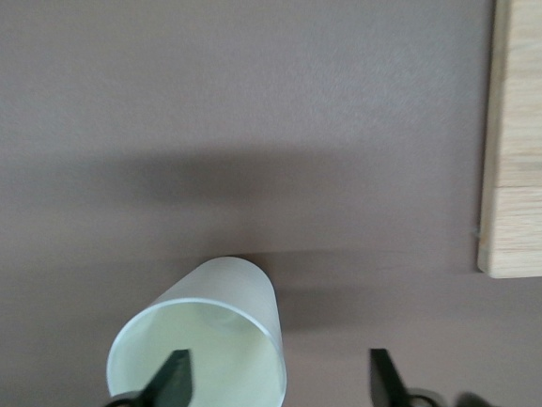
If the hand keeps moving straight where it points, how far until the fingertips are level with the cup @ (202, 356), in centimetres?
I'd say 3.8cm.
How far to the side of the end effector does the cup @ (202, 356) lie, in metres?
For the cup @ (202, 356): 0.045m left.
